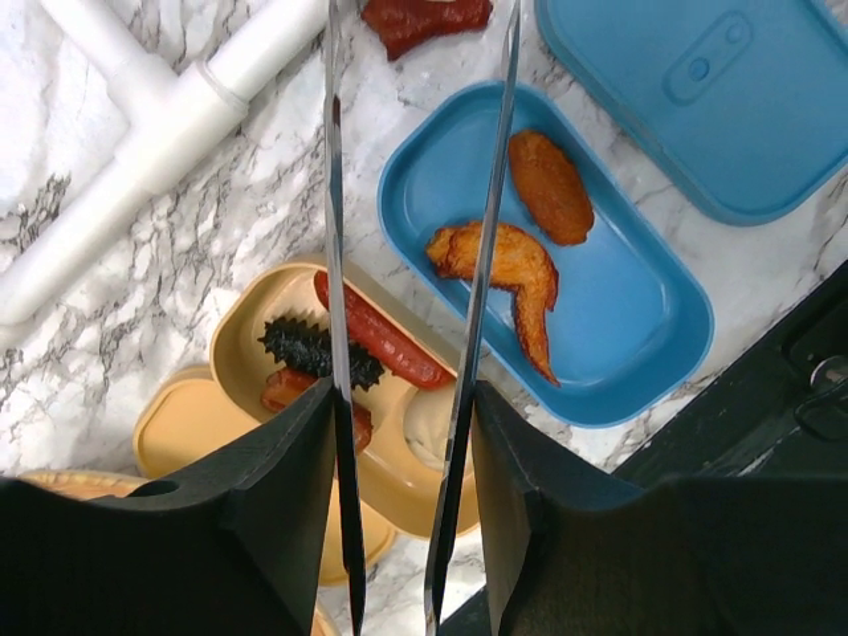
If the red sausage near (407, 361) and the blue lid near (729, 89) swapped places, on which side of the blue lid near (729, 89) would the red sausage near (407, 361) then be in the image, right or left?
Right
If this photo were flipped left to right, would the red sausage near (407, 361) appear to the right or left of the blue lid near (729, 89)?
Right
